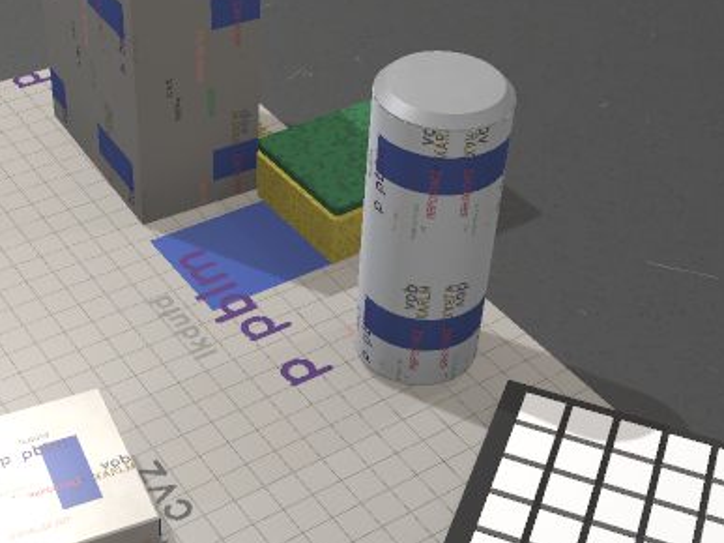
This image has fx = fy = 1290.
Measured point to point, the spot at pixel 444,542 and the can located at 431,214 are 119mm apart.
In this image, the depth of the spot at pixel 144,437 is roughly 509mm.
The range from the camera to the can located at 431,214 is 480mm.
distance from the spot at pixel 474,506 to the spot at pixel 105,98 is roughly 267mm
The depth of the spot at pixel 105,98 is 604mm.
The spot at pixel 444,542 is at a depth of 463mm.
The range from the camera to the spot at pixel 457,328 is 521mm.
